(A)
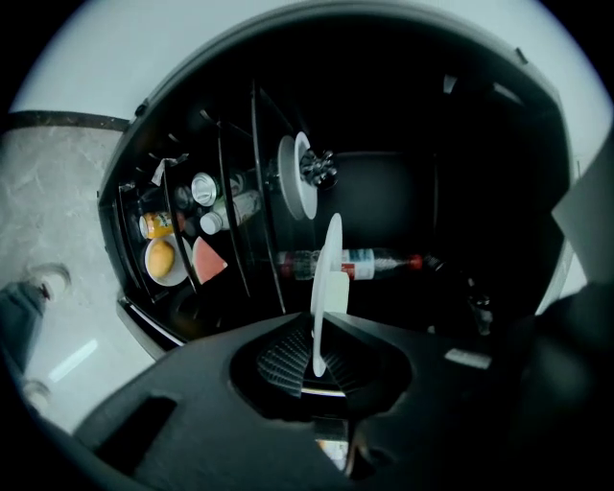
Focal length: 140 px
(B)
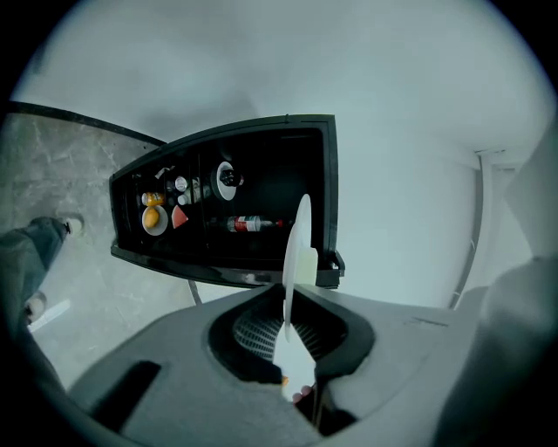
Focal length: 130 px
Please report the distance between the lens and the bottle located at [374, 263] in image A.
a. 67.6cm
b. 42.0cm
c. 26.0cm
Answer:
c
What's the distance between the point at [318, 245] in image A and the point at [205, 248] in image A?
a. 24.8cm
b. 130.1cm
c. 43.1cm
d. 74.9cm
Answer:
a
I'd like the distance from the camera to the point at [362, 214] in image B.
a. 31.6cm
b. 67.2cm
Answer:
b
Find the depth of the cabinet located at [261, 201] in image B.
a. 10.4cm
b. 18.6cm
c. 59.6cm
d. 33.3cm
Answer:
c
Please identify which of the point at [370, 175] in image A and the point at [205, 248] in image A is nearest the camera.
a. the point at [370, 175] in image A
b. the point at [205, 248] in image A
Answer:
b
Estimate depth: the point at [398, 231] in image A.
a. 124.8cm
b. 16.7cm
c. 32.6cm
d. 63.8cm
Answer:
c
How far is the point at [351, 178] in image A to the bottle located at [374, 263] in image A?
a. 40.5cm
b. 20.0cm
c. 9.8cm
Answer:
b
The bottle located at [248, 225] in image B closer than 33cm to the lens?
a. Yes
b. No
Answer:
b
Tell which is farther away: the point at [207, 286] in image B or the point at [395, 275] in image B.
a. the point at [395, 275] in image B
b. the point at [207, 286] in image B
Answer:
b
